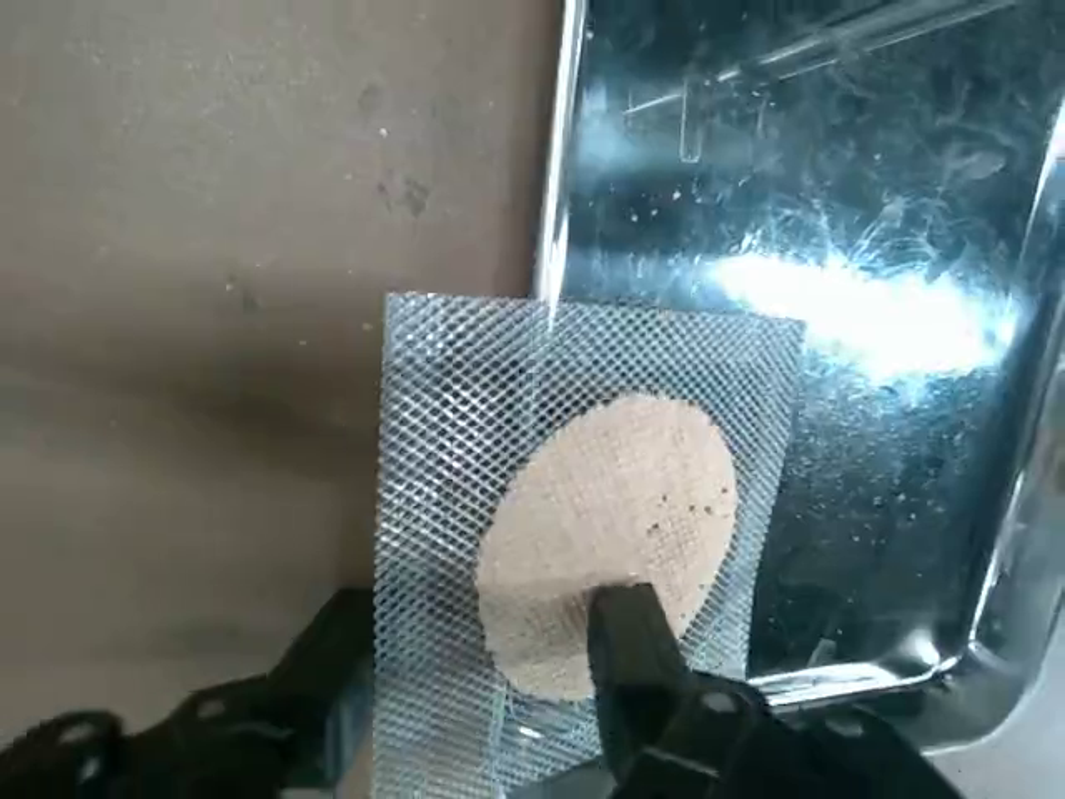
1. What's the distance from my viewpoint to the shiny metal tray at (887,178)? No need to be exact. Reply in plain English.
Approximately 18 cm.
